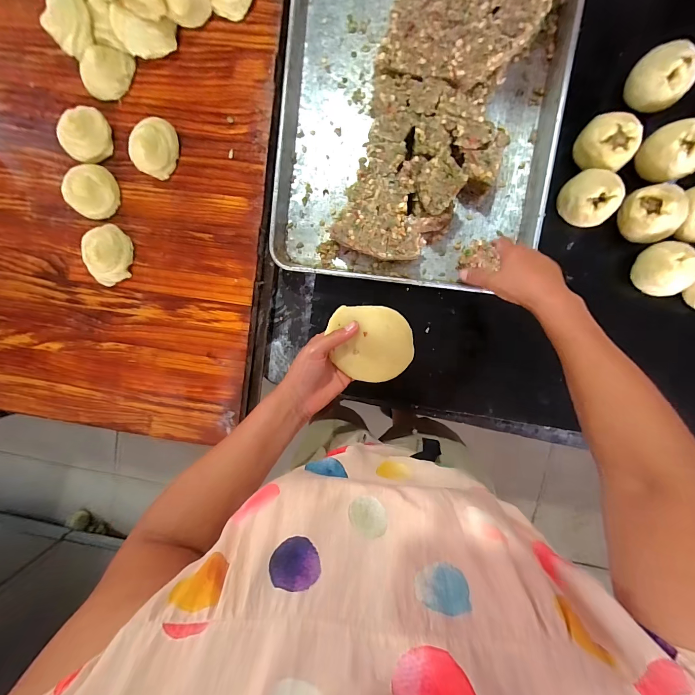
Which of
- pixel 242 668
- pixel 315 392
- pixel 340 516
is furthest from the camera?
pixel 315 392

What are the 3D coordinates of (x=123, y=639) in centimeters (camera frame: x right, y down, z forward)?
(-11.8, 15.4, 16.9)

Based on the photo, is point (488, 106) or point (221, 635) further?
point (488, 106)

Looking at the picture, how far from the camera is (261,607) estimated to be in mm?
192

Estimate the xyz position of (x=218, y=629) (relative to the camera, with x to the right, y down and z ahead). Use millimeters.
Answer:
(-72, 157, 180)

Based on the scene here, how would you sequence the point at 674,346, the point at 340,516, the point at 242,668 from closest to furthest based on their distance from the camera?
the point at 242,668, the point at 340,516, the point at 674,346

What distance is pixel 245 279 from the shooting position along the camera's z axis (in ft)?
1.737

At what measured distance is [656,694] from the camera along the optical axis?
0.153 meters

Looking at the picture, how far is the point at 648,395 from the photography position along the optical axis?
28.4 cm

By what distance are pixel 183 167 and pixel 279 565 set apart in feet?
1.871

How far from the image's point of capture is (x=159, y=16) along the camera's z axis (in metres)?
0.466

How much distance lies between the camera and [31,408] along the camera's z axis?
0.580 meters

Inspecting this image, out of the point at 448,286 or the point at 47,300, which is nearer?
the point at 448,286

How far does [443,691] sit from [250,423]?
27.1cm

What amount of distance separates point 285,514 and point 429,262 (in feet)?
1.413

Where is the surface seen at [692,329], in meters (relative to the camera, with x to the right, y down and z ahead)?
(0.572, -0.030, 0.533)

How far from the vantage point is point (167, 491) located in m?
0.335

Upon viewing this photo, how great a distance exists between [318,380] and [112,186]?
472mm

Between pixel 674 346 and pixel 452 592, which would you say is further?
pixel 674 346

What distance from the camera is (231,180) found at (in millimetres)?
513

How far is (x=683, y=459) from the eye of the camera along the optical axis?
0.839 ft

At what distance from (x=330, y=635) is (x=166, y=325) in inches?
20.16

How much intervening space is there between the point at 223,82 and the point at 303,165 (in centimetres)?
16.4
